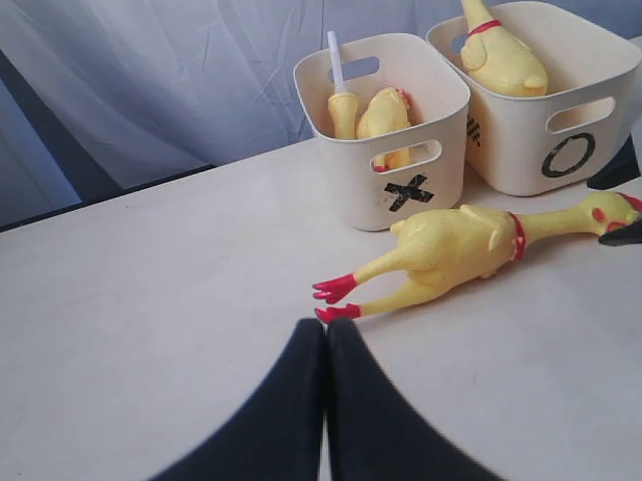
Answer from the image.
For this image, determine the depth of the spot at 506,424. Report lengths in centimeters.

Approx. 44 centimeters.

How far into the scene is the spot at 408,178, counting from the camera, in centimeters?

Approx. 57 centimeters.

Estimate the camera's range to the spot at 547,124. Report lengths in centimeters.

Approx. 55 centimeters.

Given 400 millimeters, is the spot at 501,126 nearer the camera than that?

No.

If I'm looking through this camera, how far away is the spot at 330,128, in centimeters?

Approx. 70 centimeters.

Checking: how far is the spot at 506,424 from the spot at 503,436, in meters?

Approx. 0.01 meters.

